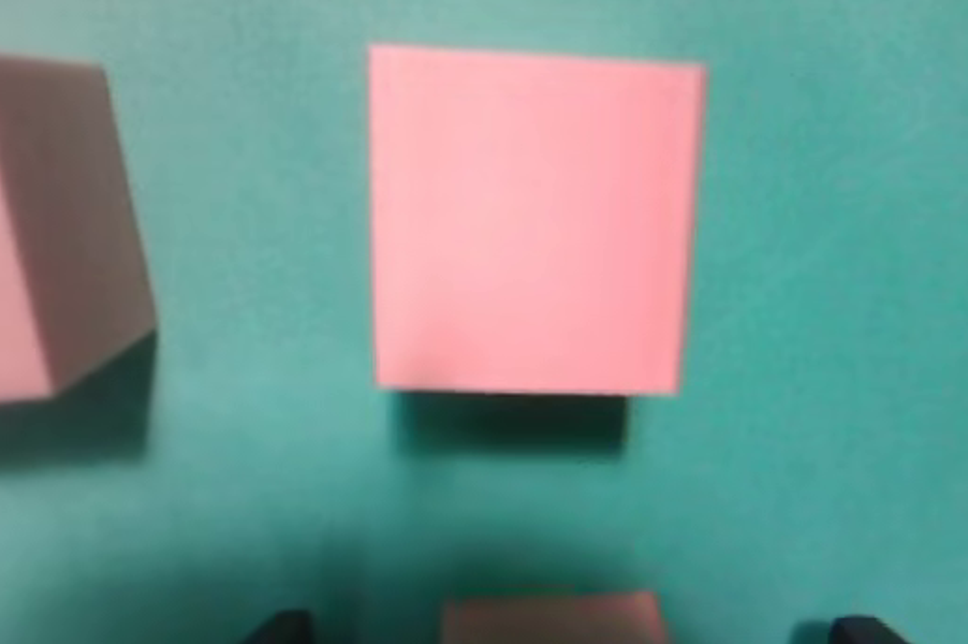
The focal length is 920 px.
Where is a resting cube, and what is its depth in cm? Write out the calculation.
Position in the image: (534, 175)
Edges: (521, 393), (538, 56)
Apparent size = √((538 - 521)² + (393 - 56)²) = 337 px
True size ≈ 3.1 cm
Distance = focal length · true size / apparent size = 920 · 3.1 / 337 = 8.5 cm
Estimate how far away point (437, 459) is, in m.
0.123
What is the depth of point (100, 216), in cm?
9.8
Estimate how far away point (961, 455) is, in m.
0.130
